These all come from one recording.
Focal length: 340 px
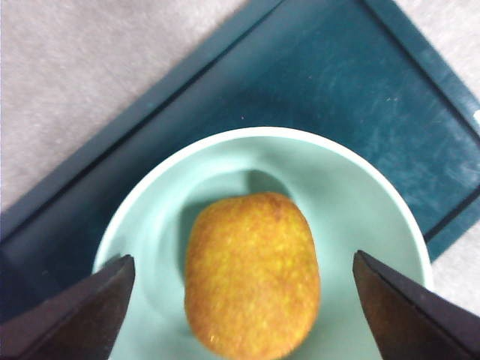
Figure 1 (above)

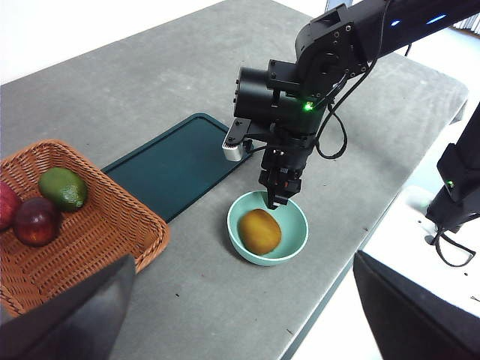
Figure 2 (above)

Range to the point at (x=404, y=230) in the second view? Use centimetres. 57.4
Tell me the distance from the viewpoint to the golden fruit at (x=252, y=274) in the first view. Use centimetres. 13.0
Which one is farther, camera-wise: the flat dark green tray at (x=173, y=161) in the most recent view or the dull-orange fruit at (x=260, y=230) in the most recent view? flat dark green tray
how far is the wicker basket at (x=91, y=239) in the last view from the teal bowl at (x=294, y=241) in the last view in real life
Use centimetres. 30.1
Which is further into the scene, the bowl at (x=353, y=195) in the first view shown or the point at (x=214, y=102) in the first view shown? point at (x=214, y=102) in the first view shown
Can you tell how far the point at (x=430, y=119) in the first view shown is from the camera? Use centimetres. 18.0
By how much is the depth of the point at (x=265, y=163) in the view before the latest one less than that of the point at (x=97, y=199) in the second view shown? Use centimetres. 36.2
